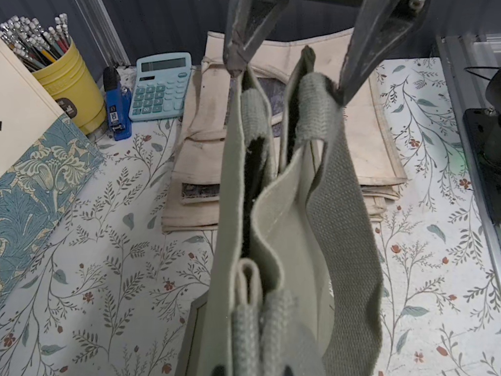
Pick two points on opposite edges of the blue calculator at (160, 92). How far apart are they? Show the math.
Actual size ≈ 14.1 cm
Edge pixels: (156, 119), (166, 53)
Size in pixels = √((166 − 156)² + (119 − 53)²) = 67 px
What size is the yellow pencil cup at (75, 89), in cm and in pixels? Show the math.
Actual size ≈ 12.4 cm
Edge pixels: (55, 61), (100, 123)
Size in pixels = √((100 − 55)² + (123 − 61)²) = 77 px
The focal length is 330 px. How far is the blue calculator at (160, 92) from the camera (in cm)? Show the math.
Distance = focal length × actual size / size in pixels = 330 × 14.1 / 67 = 69.4 cm
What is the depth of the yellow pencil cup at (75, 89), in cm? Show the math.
Distance = focal length × actual size / size in pixels = 330 × 12.4 / 77 = 53.1 cm
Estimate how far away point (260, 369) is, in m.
0.073
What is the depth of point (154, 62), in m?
0.688
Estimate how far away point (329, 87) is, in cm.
14.1
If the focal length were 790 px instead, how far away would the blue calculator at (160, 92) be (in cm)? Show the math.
Distance = focal length × actual size / size in pixels = 790 × 14.1 / 67 = 166.3 cm
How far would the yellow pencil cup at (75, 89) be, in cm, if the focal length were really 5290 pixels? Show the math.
Distance = focal length × actual size / size in pixels = 5290 × 12.4 / 77 = 851.9 cm
